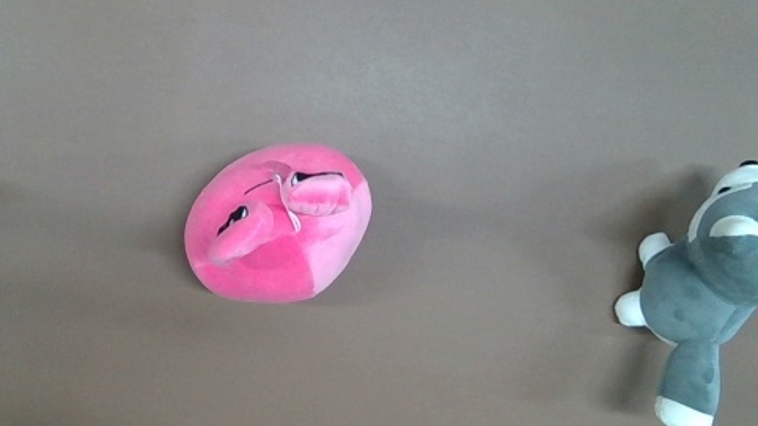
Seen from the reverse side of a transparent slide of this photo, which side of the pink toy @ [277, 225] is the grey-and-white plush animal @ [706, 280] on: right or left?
left
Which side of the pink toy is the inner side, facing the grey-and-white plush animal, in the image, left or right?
right
